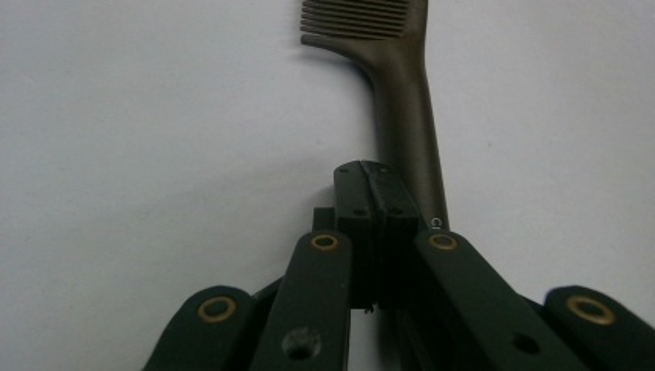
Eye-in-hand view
Q1. Point to the comb, then give the depth in cm.
A1. (x=397, y=85), 11.8 centimeters

